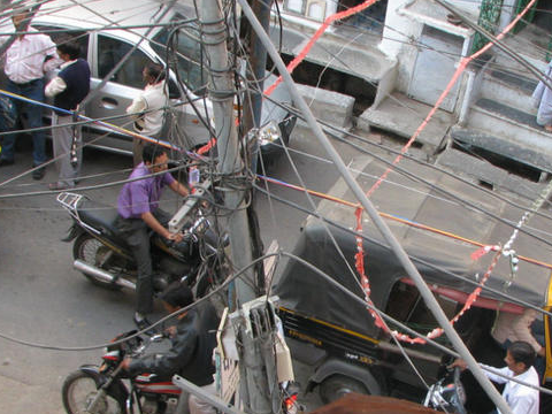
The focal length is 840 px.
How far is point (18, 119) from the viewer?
10.3 m

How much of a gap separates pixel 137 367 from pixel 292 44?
24.5 ft

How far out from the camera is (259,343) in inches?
163

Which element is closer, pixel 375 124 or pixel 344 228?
pixel 344 228

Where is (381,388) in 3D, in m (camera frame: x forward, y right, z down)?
(7.13, 0.90, 1.56)

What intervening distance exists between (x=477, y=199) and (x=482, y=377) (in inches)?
218

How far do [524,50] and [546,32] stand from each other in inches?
31.5

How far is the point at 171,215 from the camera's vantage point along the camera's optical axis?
8329 millimetres

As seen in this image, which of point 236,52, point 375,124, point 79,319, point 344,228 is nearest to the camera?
point 236,52

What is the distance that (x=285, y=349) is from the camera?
4223 millimetres

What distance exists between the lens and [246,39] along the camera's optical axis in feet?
14.9

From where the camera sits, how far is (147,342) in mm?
6692

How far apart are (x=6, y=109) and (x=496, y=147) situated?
6.34m

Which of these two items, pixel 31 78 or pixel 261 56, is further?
pixel 31 78

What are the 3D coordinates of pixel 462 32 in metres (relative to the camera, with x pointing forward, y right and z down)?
(11.62, 2.59, -2.41)

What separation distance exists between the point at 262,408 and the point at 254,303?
1.96 feet

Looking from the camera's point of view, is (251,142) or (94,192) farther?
(94,192)

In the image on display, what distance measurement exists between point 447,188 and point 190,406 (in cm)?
321

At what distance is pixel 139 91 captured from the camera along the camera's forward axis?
986 centimetres

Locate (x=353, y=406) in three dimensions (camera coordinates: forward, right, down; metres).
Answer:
(6.06, 0.56, 1.45)

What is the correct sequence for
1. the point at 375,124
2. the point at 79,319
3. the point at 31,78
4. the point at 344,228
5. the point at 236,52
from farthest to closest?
the point at 375,124 > the point at 31,78 > the point at 79,319 > the point at 344,228 > the point at 236,52

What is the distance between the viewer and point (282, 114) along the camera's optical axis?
10.3 m

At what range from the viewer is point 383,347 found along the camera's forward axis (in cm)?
696
